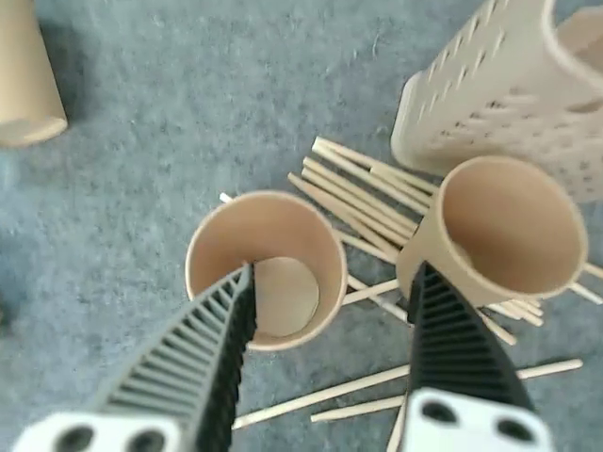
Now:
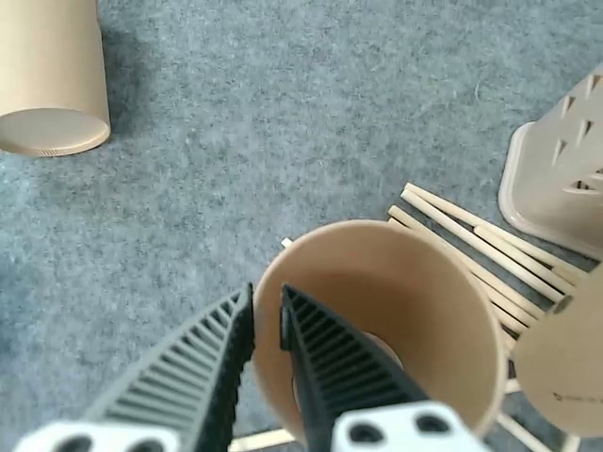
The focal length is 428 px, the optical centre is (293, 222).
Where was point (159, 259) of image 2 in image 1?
[126, 219]
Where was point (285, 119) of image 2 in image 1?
[212, 92]
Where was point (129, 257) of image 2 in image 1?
[102, 221]
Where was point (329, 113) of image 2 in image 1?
[249, 82]
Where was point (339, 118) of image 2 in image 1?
[258, 85]
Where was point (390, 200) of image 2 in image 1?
[303, 153]
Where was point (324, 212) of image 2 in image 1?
[252, 169]
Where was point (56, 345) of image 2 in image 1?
[59, 290]
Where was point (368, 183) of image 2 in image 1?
[286, 140]
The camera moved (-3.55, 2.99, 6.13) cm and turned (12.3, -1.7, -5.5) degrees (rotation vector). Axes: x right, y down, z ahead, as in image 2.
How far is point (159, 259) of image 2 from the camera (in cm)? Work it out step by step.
In image 1: (126, 219)
Lens distortion: small
With the camera's turn undone = (126, 219) rotated by (-12.3, 1.7, 5.5) degrees = (134, 296)
Shift in y = 296 - 259 = 37 px
Pixels from centre = 296 - 222 = 74 px
Depth = (focal length × move down - pixels from centre × move ahead) / shift = (428 × 2.99 - 74 × 6.13) / 37 = (1279.72 - 453.62) / 37 = 826.1 / 37 = 22.3 cm
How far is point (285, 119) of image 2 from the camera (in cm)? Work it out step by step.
In image 1: (212, 92)
Lens distortion: small
With the camera's turn undone = (212, 92) rotated by (-12.3, 1.7, 5.5) degrees = (236, 182)
Shift in y = 182 - 119 = 63 px
Pixels from centre = 182 - 222 = -40 px
Depth = (focal length × move down - pixels from centre × move ahead) / shift = (428 × 2.99 - (-40) × 6.13) / 63 = (1279.72 - (-245.2)) / 63 = 1524.92 / 63 = 24.2 cm
